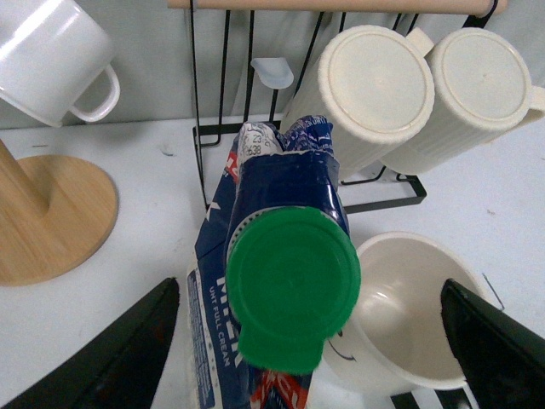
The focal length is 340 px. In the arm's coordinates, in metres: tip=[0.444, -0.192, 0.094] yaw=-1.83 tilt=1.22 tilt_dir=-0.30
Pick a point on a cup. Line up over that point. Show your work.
Cup: at (487, 97)
Spot straight below the gripper: (302, 281)
Gap right in the picture ≈ 0.130 m
Gap up in the picture ≈ 0.146 m
Picture right, in the arm's axes = (cos(yaw), sin(yaw)) = (cos(-1.83), sin(-1.83)) = (-0.256, -0.967)
Picture up, in the arm's axes = (-sin(yaw), cos(yaw)) = (0.967, -0.256)
Move = gap right × picture right + gap up × picture up = 0.130 × (-0.256, -0.967) + 0.146 × (0.967, -0.256) = (0.108, -0.163) m
New position = tip + move = (0.444, -0.192) + (0.108, -0.163) = (0.552, -0.355) m
Length of the move = √(0.108² + (-0.163)²) = 0.196 m
Already lined up (within 0.02 m)? 0.196 ≥ 0.02, so no
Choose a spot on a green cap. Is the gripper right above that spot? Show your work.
Green cap: at (292, 274)
Spot straight below the gripper: (302, 281)
Gap right in the picture ≈ -0.009 m
Gap up in the picture ≈ -0.014 m, after correcting for the viewing angle (in raw pixels, the point is above the landing spot)
Picture right, in the arm's axes = (cos(yaw), sin(yaw)) = (cos(-1.83), sin(-1.83)) = (-0.256, -0.967)
Picture up, in the arm's axes = (-sin(yaw), cos(yaw)) = (0.967, -0.256)
Move = gap right × picture right + gap up × picture up = -0.009 × (-0.256, -0.967) + (-0.014) × (0.967, -0.256) = (-0.011, 0.012) m
New position = tip + move = (0.444, -0.192) + (-0.011, 0.012) = (0.433, -0.180) m
Length of the move = √((-0.011)² + 0.012²) = 0.016 m
Lined up (within 0.02 m)? 0.016 < 0.02, so yes
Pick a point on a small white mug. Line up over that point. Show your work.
Small white mug: at (370, 83)
Spot straight below the gripper: (302, 281)
Gap right in the picture ≈ 0.047 m
Gap up in the picture ≈ 0.132 m
Picture right, in the arm's axes = (cos(yaw), sin(yaw)) = (cos(-1.83), sin(-1.83)) = (-0.256, -0.967)
Picture up, in the arm's axes = (-sin(yaw), cos(yaw)) = (0.967, -0.256)
Move = gap right × picture right + gap up × picture up = 0.047 × (-0.256, -0.967) + 0.132 × (0.967, -0.256) = (0.116, -0.079) m
New position = tip + move = (0.444, -0.192) + (0.116, -0.079) = (0.560, -0.271) m
Length of the move = √(0.116² + (-0.079)²) = 0.140 m
Already lined up (within 0.02 m)? 0.140 ≥ 0.02, so no
